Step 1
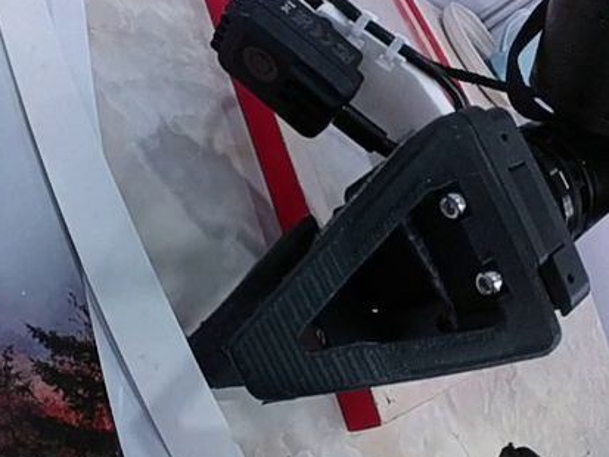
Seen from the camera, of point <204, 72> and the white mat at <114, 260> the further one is point <204, 72>.
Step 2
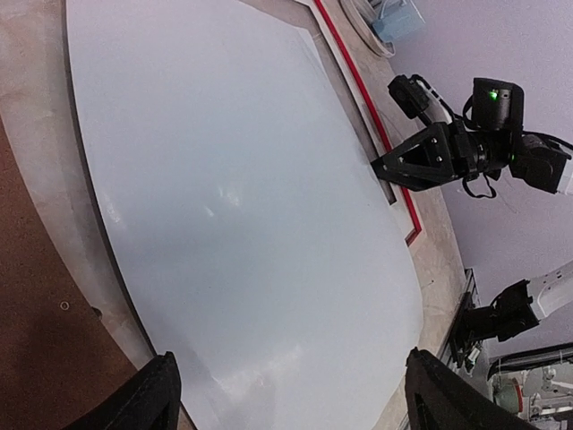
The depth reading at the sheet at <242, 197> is 211 millimetres.
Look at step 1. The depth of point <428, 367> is 123 millimetres.
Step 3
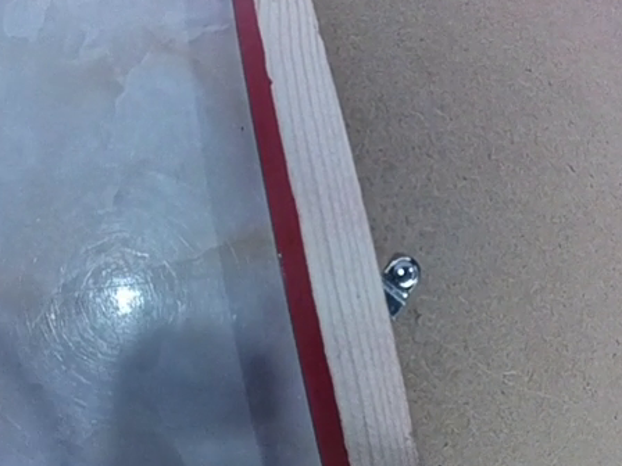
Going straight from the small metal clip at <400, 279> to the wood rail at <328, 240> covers 23 millimetres.
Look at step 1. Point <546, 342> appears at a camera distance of 122 millimetres.
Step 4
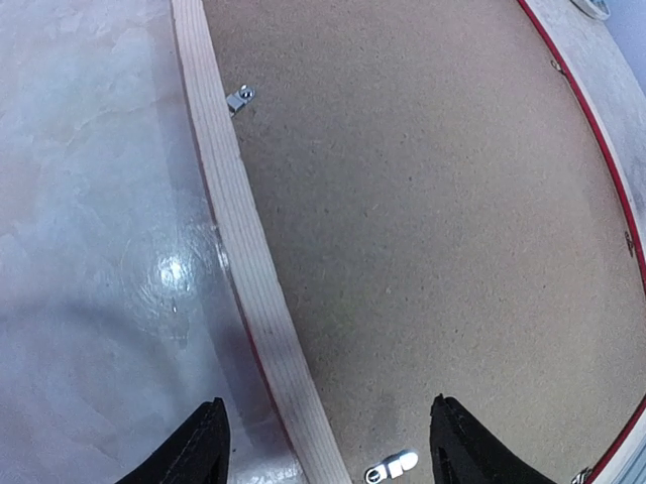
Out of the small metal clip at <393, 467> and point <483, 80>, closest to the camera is the small metal clip at <393, 467>.
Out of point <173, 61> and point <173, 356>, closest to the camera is point <173, 356>.
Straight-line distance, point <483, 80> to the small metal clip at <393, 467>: 228 millimetres.
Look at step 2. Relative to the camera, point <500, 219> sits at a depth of 626 millimetres.
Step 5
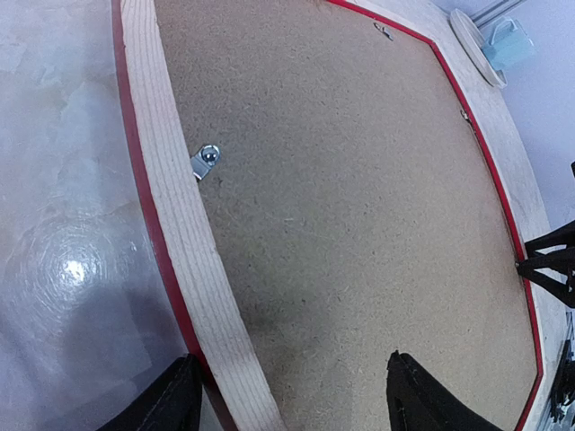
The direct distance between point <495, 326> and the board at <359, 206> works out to 174 millimetres.
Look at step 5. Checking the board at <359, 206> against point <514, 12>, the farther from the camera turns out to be point <514, 12>.
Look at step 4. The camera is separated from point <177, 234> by 136 millimetres.
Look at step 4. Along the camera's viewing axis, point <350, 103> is 162 millimetres out.
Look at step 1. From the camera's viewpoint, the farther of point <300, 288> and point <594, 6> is point <594, 6>.
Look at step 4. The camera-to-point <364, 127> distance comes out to 162 millimetres.
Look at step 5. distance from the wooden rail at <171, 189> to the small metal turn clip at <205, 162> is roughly 23 millimetres
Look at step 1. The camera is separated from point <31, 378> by 137 millimetres.
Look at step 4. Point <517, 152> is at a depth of 194 millimetres.
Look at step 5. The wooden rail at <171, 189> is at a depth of 100 millimetres.
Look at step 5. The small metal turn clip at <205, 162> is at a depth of 118 millimetres.
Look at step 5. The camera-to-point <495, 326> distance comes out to 212 millimetres.
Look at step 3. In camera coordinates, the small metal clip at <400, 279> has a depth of 113 millimetres.
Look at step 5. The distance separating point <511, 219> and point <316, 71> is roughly 260 millimetres.
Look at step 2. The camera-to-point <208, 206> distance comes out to 189 millimetres.
